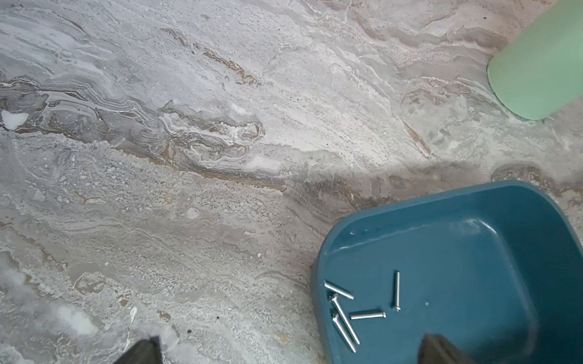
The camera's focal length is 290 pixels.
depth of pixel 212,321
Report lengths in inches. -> 9.1 inches
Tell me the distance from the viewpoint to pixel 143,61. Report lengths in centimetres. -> 29.8 centimetres
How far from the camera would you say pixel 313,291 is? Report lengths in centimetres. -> 25.3 centimetres
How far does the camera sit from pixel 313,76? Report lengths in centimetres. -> 33.4 centimetres
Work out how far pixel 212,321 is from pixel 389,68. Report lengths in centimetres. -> 33.0 centimetres
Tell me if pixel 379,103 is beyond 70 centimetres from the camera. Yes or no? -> No
